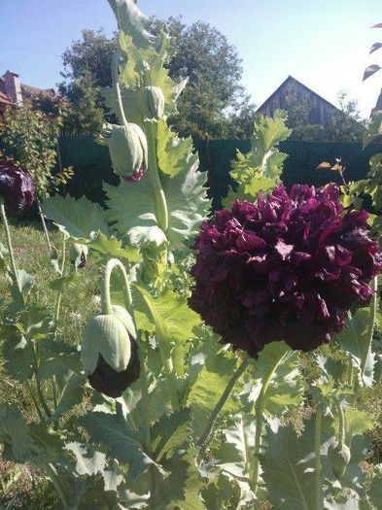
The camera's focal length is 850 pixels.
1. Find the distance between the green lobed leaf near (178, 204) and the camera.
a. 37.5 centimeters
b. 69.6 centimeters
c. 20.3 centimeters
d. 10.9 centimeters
b
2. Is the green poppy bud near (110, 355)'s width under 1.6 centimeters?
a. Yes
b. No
b
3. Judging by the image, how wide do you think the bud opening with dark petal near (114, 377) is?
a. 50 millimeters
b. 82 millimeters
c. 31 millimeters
c
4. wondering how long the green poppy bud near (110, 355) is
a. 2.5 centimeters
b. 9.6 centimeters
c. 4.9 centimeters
c
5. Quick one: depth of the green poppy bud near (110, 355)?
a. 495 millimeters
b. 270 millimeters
a
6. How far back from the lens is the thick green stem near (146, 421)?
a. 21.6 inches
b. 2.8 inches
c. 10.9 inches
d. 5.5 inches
a
